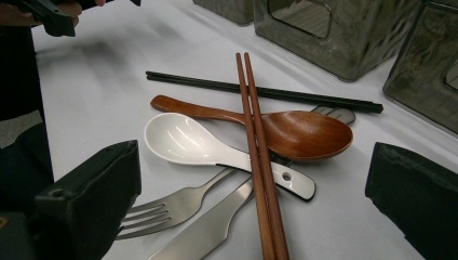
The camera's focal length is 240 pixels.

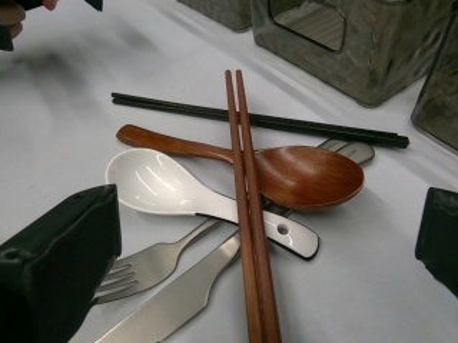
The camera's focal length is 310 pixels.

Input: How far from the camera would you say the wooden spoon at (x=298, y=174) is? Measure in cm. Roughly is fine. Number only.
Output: 17
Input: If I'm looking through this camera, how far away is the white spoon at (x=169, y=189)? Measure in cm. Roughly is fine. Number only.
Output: 19
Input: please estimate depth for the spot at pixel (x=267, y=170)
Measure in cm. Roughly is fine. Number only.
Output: 18
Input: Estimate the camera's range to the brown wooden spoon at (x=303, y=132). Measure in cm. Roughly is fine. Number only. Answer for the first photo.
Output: 17
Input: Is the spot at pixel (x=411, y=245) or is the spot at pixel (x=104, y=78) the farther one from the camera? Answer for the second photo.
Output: spot at pixel (x=104, y=78)
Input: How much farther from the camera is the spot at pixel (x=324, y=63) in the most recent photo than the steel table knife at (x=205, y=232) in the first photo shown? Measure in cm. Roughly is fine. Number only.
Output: 9
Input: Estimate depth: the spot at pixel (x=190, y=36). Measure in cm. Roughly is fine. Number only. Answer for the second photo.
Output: 34
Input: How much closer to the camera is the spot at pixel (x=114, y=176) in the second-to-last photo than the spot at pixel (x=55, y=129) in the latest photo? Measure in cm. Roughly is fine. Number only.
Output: 20
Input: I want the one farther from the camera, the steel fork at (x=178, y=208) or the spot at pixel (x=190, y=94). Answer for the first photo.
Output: spot at pixel (x=190, y=94)
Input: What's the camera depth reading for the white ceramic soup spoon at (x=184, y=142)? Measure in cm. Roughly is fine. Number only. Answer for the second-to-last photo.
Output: 19
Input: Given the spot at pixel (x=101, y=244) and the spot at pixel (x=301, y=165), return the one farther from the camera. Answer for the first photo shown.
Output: spot at pixel (x=301, y=165)
